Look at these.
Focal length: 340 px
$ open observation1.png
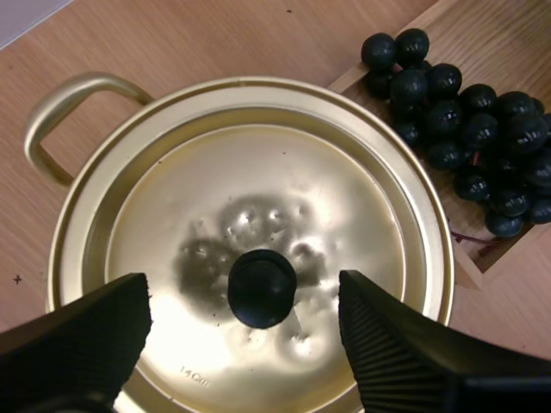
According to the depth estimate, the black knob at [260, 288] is 12.5 cm from the camera.
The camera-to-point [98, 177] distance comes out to 13.2 cm.
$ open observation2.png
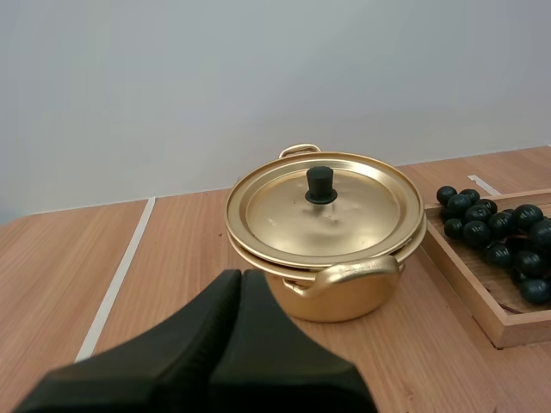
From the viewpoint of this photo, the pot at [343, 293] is 23.7 cm away.
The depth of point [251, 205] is 30.5 cm.
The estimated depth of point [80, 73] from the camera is 39.5 cm.
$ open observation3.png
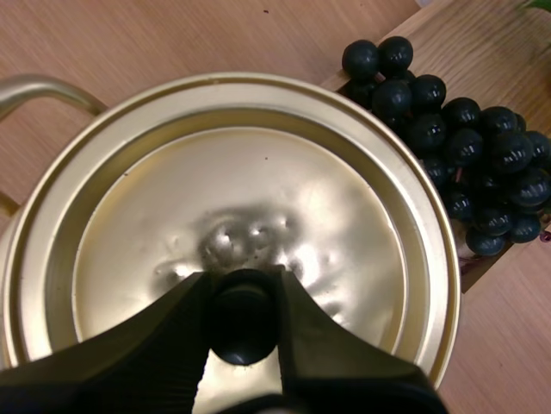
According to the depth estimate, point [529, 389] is 23.7 cm from the camera.
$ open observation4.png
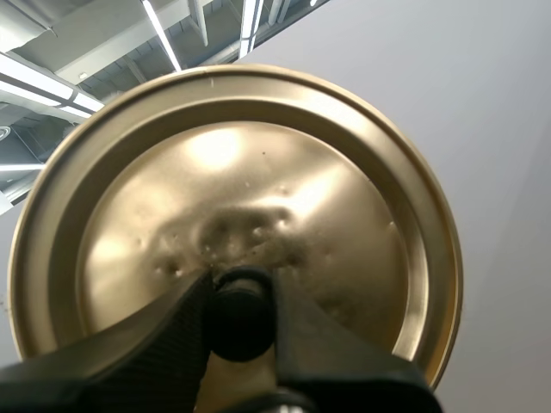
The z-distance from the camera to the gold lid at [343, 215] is 15.8 cm.
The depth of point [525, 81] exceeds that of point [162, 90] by 33.8 cm.
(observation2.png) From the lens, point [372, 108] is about 45.9 cm away.
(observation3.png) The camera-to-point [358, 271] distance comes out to 15.2 cm.
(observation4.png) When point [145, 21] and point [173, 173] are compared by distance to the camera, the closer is point [173, 173].
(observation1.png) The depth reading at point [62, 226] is 13.0 cm.
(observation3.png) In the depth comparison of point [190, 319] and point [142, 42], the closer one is point [190, 319].
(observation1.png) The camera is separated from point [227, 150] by 14.3 cm.
